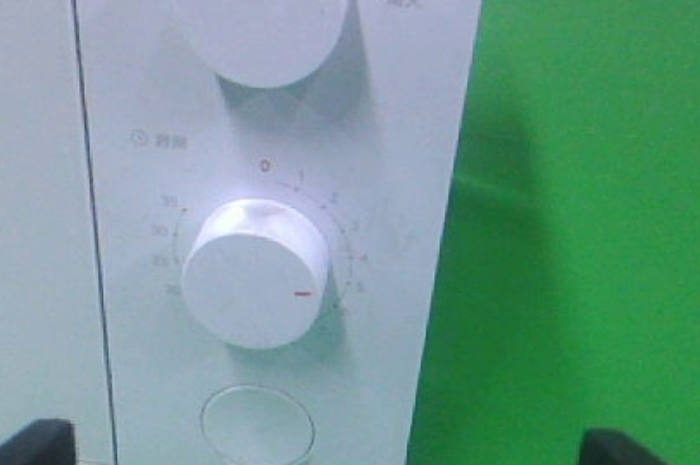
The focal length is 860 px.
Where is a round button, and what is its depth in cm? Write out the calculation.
Location: (257, 427)
Edges: (202, 429), (312, 429)
Size in pixels = 312 - 202 = 110 px
Actual size ~ 3.4 cm
Depth = focal length * actual size / size in pixels = 860 * 3.4 / 110 = 26.6 cm
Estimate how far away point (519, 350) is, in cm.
37.6
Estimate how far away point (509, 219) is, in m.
0.47
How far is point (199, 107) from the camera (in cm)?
20.8
